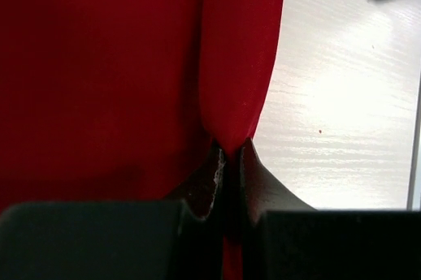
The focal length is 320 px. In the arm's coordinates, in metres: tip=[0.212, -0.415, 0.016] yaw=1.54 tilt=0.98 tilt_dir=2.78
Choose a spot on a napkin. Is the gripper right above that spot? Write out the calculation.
Napkin: pixel (237, 55)
Where the gripper would land: (221, 142)
Offset right in the image ≈ 0.004 m
Offset up in the image ≈ 0.042 m
Image right, in the arm's axes = (cos(yaw), sin(yaw)) = (cos(1.54), sin(1.54)) = (0.031, 1.000)
Image up, in the arm's axes = (-sin(yaw), cos(yaw)) = (-1.000, 0.031)
Move = offset right × image right + offset up × image up = 0.004 × (0.031, 1.000) + 0.042 × (-1.000, 0.031) = (-0.042, 0.005) m
Target = tip + move = (0.212, -0.415) + (-0.042, 0.005) = (0.170, -0.410) m
Length of the move = √((-0.042)² + 0.005²) = 0.042 m
Lined up (within 0.02 m)? 0.042 ≥ 0.02, so no
